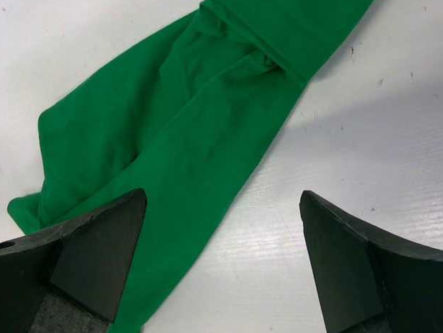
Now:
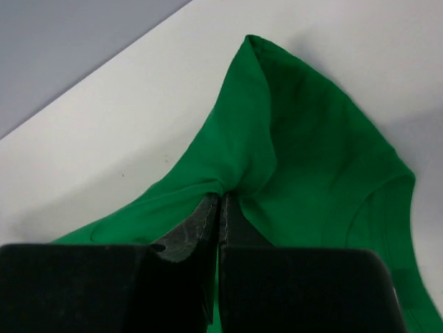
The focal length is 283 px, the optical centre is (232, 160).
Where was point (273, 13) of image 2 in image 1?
out of view
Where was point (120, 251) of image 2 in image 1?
on the gripper
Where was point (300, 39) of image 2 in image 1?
out of view
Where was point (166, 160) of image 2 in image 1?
out of view
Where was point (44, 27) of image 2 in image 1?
out of view
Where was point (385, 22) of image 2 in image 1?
out of view
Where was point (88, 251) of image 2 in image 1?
on the gripper
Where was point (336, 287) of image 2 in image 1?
on the gripper
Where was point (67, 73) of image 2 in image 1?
out of view
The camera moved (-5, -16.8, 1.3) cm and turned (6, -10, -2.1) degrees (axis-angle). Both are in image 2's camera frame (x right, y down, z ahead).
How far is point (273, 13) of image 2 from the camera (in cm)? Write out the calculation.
Match in image 1: out of view, so can't triangulate
Depth by eye ≈ 23.7 cm
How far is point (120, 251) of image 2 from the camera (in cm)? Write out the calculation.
Match in image 1: it moves with the camera, so can't triangulate
Depth by eye ≈ 3.3 cm
